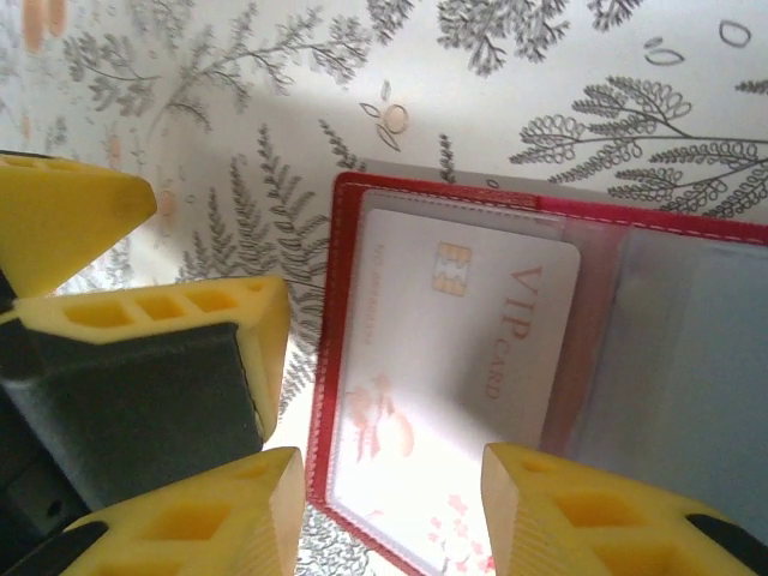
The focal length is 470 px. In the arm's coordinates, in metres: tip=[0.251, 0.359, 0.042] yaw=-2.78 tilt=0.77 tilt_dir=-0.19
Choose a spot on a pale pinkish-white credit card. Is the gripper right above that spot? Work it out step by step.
Pale pinkish-white credit card: pixel (457, 321)
Spot straight below the gripper: (469, 423)
Offset right in the picture ~ -0.002 m
Offset up in the picture ~ 0.025 m
Picture right, in the arm's axes = (cos(yaw), sin(yaw)) = (cos(-2.78), sin(-2.78)) = (-0.935, -0.354)
Picture up, in the arm's axes = (-sin(yaw), cos(yaw)) = (0.354, -0.935)
Move = offset right * picture right + offset up * picture up = -0.002 * (-0.935, -0.354) + 0.025 * (0.354, -0.935) = (0.011, -0.023) m
Goal = tip + move = (0.251, 0.359) + (0.011, -0.023) = (0.262, 0.336) m
Distance to move = sqrt(0.011**2 + (-0.023)**2) = 0.025 m
Lined up (within 0.02 m)? 0.025 >= 0.02, so no
